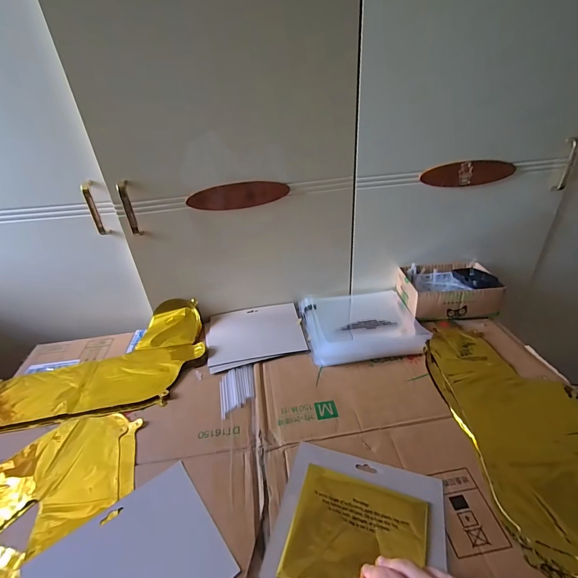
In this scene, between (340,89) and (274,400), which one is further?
(340,89)

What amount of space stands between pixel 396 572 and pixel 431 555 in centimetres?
7.7

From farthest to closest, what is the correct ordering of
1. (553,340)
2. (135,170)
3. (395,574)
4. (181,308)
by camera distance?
(553,340) > (181,308) > (135,170) > (395,574)

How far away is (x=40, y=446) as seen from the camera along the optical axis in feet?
1.723

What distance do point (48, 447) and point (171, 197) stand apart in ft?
1.559

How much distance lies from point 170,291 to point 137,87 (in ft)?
1.272

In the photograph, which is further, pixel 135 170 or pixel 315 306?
pixel 315 306

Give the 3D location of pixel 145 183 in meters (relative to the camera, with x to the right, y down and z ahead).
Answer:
(-0.272, -0.199, 0.630)

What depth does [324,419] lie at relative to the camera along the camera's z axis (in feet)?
1.734

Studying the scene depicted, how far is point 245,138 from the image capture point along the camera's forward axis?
2.336ft

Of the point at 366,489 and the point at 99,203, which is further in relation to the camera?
the point at 99,203

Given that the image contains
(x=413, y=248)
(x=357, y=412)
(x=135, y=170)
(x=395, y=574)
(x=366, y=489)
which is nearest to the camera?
(x=395, y=574)

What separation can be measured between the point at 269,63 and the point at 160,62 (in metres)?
0.206

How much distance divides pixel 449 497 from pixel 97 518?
45.3 centimetres

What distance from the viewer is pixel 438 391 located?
558mm

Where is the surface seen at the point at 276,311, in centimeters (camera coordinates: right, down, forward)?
(-2.9, 5.1, 77.4)

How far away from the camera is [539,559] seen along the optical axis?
367 millimetres

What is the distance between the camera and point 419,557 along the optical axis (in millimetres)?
374

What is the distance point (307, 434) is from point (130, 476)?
0.259 metres

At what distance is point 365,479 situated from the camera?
1.455 ft

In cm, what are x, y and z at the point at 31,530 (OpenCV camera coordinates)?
(-32.6, 30.6, 42.2)

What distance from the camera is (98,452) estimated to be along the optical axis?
50.2 centimetres

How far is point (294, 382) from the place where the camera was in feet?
1.957
